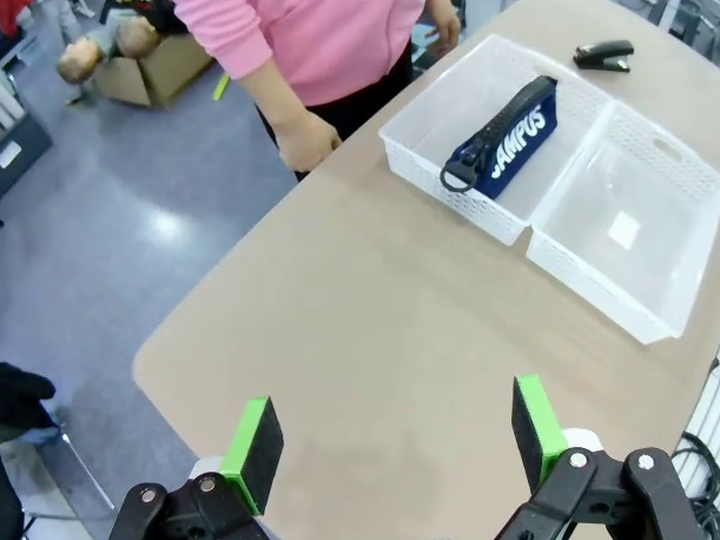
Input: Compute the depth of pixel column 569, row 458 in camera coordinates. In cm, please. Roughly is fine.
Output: Roughly 9 cm.
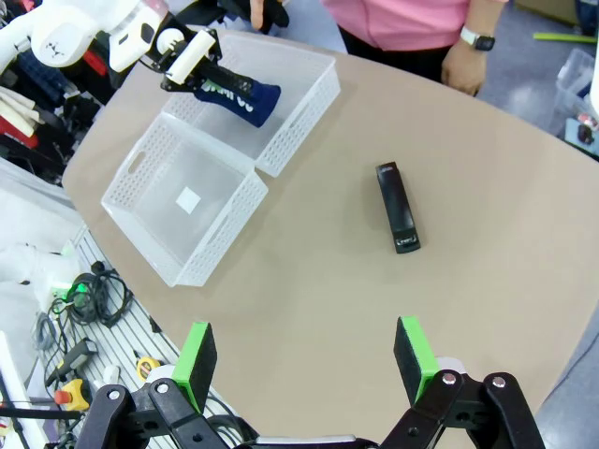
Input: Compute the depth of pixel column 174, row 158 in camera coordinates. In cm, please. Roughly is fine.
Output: Roughly 65 cm.
